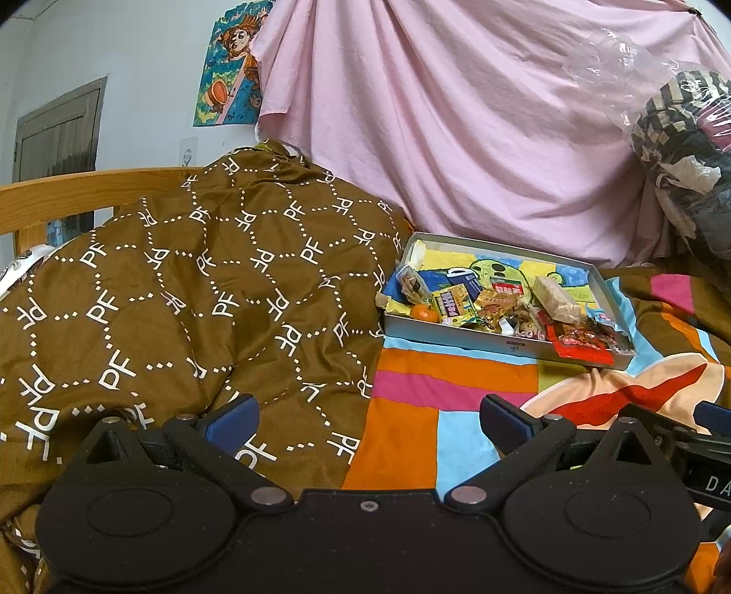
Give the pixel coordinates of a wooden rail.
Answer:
(68, 192)

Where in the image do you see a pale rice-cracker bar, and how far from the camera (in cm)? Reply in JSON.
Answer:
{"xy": [555, 299], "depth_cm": 40.9}

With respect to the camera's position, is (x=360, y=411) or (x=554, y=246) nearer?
(x=360, y=411)

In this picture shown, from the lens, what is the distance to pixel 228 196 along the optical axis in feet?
1.379

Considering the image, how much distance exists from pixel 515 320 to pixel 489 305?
41 millimetres

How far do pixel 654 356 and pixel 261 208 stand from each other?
61.0cm

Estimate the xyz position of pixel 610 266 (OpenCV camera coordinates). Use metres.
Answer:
(0.514, -0.105, 0.591)

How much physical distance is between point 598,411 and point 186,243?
1.751 ft

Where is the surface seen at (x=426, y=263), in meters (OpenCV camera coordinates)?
(0.099, -0.090, 0.580)

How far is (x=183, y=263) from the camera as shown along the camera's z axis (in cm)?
32.6

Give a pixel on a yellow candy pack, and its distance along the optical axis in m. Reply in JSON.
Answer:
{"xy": [450, 304], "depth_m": 0.453}

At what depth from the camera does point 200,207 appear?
1.274 feet

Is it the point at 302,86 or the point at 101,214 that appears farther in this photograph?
the point at 101,214

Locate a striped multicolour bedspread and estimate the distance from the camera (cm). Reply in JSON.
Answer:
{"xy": [448, 411], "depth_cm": 34.4}

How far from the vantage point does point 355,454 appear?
266 mm

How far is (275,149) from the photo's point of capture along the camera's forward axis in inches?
22.37

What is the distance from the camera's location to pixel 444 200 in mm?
632

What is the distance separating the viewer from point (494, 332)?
404mm

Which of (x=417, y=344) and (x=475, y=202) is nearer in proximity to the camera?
(x=417, y=344)

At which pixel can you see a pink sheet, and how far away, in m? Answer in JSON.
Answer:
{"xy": [457, 114], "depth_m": 0.586}

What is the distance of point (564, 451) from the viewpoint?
7.6cm

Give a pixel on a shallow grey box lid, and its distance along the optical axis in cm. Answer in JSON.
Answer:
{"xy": [462, 336], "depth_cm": 40.7}

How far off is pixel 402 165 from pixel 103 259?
20.84 inches
